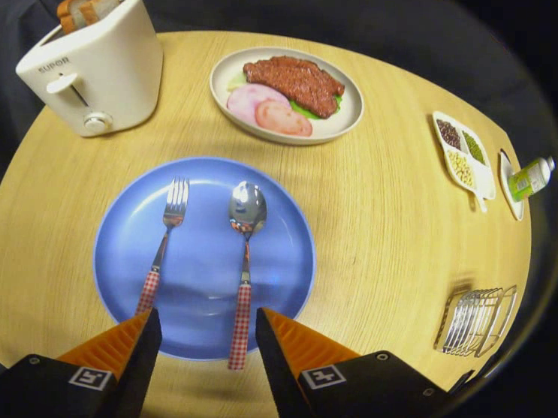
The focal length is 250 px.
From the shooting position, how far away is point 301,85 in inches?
11.64

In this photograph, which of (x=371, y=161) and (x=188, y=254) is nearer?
(x=188, y=254)

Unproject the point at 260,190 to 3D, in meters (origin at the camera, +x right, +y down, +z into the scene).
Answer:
(-0.018, -0.022, 0.249)

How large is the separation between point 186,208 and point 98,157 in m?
0.16

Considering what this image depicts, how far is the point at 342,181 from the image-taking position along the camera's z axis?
11.12 inches

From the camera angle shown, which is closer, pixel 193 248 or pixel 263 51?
pixel 193 248

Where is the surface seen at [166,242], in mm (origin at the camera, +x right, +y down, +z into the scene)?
(-109, 38, 221)

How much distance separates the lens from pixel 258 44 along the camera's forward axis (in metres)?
0.37

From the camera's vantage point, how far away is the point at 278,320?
0.13 metres

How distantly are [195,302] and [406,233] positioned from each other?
0.831 feet

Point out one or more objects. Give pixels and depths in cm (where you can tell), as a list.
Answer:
- matching fork [164,246]: 21.8 cm
- round blue plate [128,235]: 21.7 cm
- wire cutlery holder [475,320]
- red-checked handle [241,321]

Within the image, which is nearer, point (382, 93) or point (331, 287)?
point (331, 287)

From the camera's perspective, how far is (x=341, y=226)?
0.27 m

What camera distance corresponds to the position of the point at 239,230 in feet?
0.77

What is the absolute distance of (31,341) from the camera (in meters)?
0.15

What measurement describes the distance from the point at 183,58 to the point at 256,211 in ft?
1.14

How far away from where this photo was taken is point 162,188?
0.773 ft

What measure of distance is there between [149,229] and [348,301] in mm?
227
